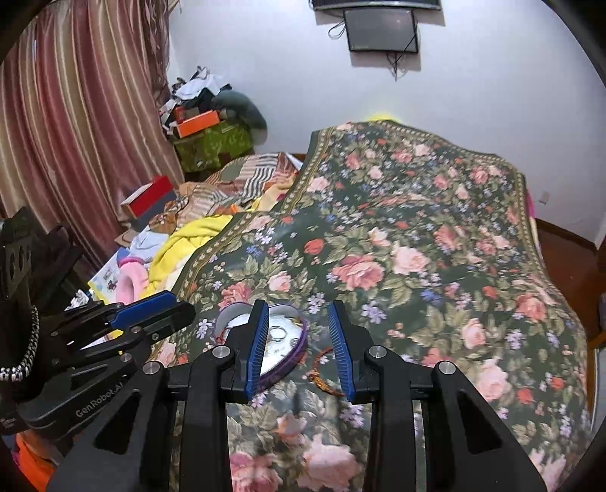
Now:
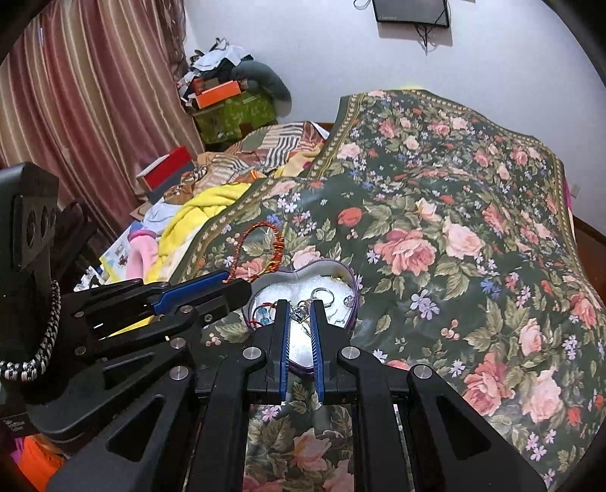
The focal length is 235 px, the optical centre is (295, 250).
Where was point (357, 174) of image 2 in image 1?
[325, 205]
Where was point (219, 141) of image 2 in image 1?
[199, 170]
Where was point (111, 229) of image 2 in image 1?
[95, 254]
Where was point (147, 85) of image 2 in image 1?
[131, 111]
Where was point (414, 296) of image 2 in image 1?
[364, 306]
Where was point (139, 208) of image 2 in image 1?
[123, 235]
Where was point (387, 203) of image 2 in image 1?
[344, 234]
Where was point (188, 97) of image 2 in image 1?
[169, 125]
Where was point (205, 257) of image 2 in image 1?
[197, 282]
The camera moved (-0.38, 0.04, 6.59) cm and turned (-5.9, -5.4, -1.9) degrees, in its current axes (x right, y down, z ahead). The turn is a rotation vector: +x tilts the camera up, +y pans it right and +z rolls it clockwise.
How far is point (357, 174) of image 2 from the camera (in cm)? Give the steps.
Match in image 1: (325, 205)
Lens distortion: small
With the camera's turn undone = (325, 205) rotated by (5.9, 5.4, 1.9) degrees = (351, 180)
Shift in x = 351 - 357 = -6 px, too small to triangulate
Depth by eye ~ 45.4 cm
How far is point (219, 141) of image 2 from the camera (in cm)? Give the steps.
Match in image 1: (199, 170)
Lens distortion: too large to triangulate
Depth by eye ~ 149.5 cm
